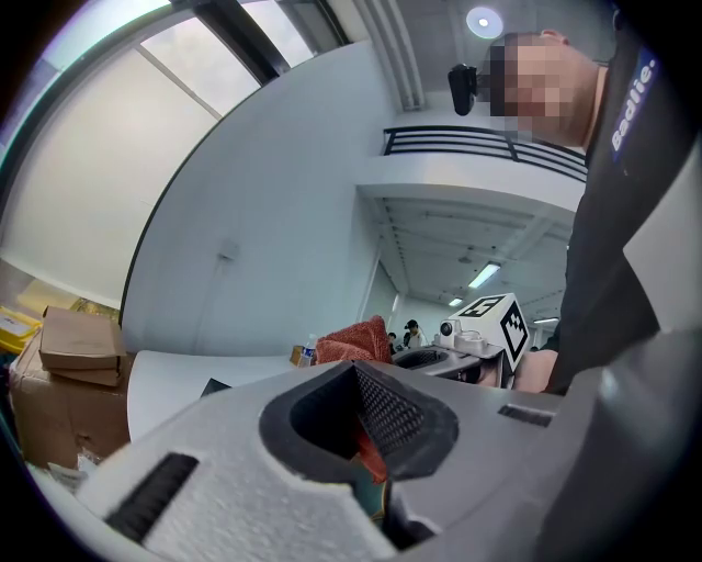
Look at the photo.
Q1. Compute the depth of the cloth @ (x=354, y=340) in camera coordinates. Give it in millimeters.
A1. Its depth is about 153 millimeters.

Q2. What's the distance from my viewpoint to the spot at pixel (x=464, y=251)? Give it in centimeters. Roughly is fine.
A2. I'd say 239 centimeters.

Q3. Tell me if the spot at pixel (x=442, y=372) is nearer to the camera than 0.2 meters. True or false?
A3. True.

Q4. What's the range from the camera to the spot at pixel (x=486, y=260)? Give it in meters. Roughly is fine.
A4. It's about 2.29 meters away.

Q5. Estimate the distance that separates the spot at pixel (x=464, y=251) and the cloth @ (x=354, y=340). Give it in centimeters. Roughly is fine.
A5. Roughly 296 centimeters.

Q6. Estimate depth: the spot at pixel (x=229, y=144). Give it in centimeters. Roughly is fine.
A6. That's 51 centimeters.

